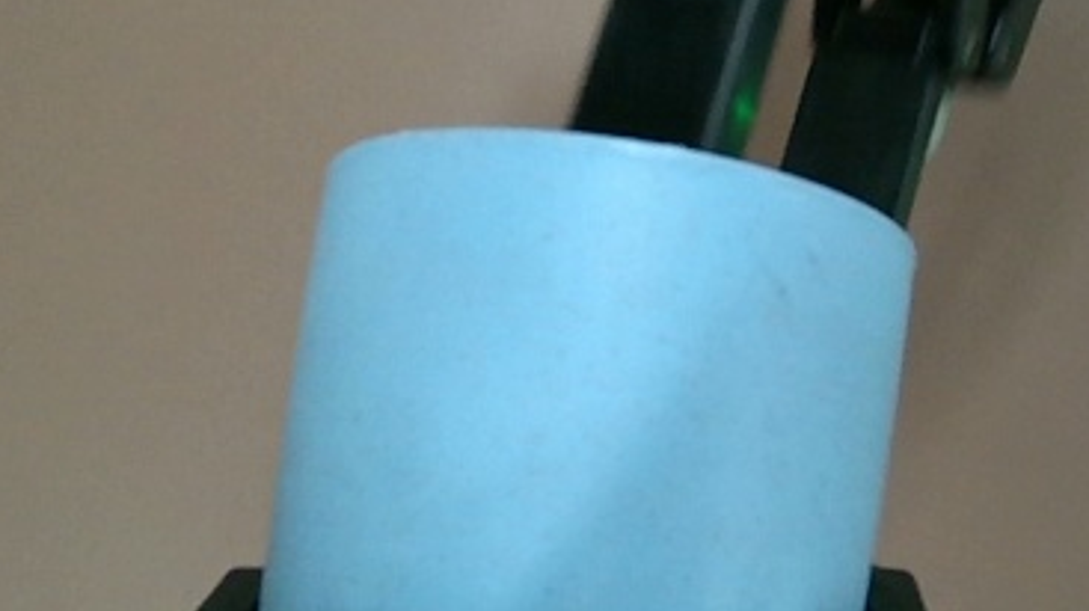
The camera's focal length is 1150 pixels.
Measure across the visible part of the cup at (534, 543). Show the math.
True size ≈ 7.3 cm
Opposite edges: (278, 505), (862, 592)
Apparent size = √((862 − 278)² + (592 − 505)²) = 590 px
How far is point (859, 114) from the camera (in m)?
0.265
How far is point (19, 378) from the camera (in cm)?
49.1
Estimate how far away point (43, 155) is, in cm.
50.3
